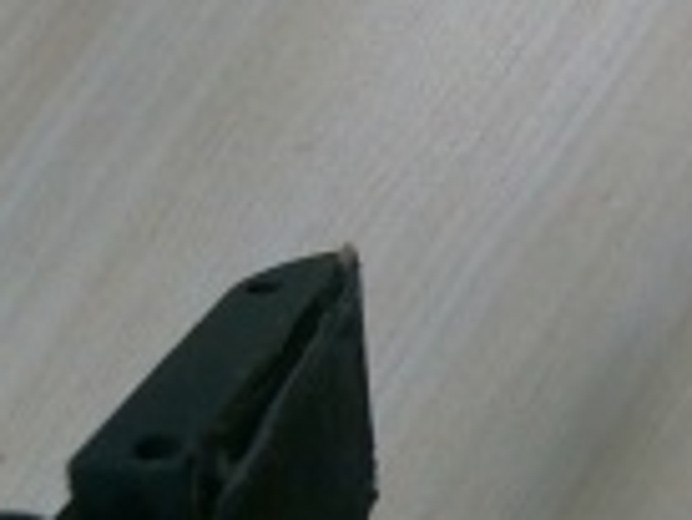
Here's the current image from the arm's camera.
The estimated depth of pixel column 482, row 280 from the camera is 0.170 meters.
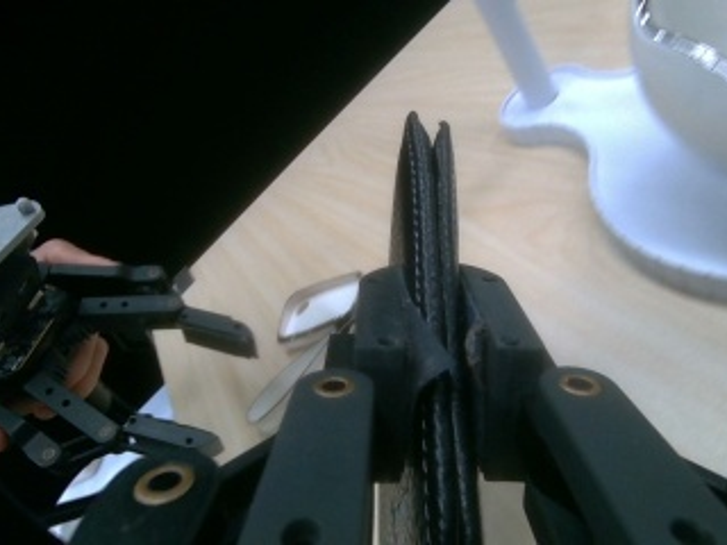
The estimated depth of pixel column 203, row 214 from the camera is 0.775 meters.
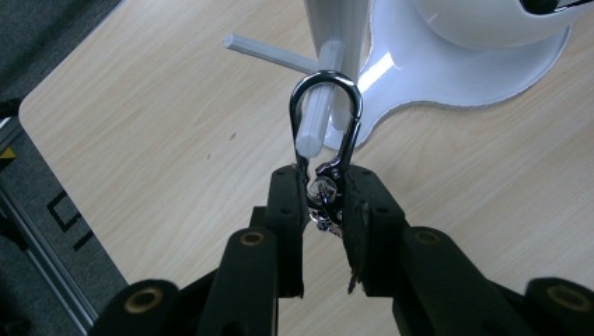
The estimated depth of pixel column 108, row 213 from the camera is 0.342 meters.
